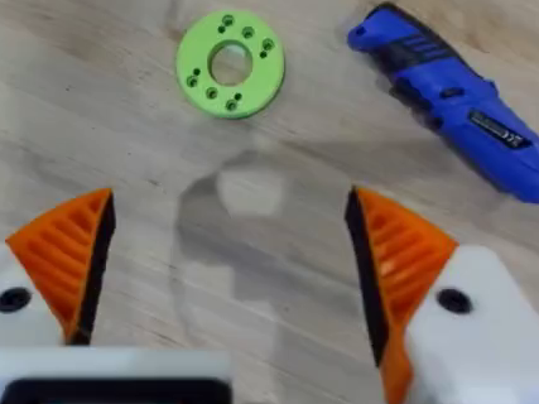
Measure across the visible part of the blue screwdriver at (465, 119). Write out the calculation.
Physical size ≈ 5.1 cm
Endpoints: (448, 140), (495, 87)
Apparent size = sqrt((495 - 448)^2 + (140 - 87)^2) = 71 px
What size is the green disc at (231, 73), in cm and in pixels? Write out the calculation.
Physical size ≈ 8.7 cm
Endpoints: (231, 11), (231, 118)
Apparent size = 118 - 11 = 107 px
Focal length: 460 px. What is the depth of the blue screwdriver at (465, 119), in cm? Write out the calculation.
Depth = focal length * physical size / apparent size = 460 * 5.1 / 71 = 33.0 cm
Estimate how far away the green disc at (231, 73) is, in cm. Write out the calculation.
Depth = focal length * physical size / apparent size = 460 * 8.7 / 107 = 37.4 cm
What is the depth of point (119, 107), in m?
0.407
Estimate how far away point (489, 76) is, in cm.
38.6
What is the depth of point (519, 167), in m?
0.344
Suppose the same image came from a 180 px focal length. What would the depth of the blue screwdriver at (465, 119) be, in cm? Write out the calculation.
Depth = focal length * physical size / apparent size = 180 * 5.1 / 71 = 12.9 cm
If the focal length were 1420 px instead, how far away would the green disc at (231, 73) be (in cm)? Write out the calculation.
Depth = focal length * physical size / apparent size = 1420 * 8.7 / 107 = 115.5 cm
